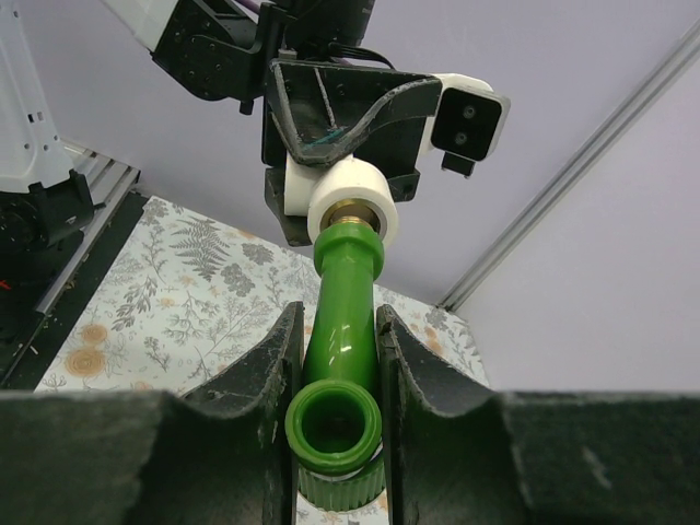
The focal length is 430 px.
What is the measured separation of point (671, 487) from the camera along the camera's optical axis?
0.098 ft

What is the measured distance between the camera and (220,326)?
0.615m

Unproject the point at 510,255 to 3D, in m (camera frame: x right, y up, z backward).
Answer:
(0.349, 0.019, -0.922)

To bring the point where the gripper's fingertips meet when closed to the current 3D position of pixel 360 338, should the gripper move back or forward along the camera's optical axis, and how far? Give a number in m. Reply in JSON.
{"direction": "back", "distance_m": 0.028}

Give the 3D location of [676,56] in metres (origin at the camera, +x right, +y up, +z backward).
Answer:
(0.544, 0.344, -0.704)

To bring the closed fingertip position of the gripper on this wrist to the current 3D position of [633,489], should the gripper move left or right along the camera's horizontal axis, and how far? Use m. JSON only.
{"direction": "right", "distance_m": 0.022}

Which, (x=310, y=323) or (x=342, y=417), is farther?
(x=310, y=323)

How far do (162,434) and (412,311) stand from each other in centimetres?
87.7

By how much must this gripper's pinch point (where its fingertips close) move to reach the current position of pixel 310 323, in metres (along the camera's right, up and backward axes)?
(-0.061, -0.080, -0.557)

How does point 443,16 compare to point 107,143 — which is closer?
point 443,16

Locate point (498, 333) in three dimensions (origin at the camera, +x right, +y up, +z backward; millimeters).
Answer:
(310, -142, -883)

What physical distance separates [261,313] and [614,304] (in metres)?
0.559

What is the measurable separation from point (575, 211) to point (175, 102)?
2.433ft

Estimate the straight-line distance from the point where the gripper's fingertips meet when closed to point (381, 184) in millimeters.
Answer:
59

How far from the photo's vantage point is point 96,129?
2.380ft

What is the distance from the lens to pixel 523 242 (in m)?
0.901

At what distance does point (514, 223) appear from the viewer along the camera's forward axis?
903 millimetres

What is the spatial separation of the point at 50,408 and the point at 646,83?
938 millimetres

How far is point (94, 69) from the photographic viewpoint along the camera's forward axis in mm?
665

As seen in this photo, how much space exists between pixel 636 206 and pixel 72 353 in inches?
32.93

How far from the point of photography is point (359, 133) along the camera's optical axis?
7.90 inches

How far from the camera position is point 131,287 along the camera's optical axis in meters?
0.586

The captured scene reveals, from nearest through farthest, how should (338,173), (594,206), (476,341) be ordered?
1. (338,173)
2. (594,206)
3. (476,341)

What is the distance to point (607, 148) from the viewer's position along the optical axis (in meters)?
0.784

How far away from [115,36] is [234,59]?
472 millimetres

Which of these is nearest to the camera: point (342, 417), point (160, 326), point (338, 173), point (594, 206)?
point (342, 417)

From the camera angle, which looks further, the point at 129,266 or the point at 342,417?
the point at 129,266
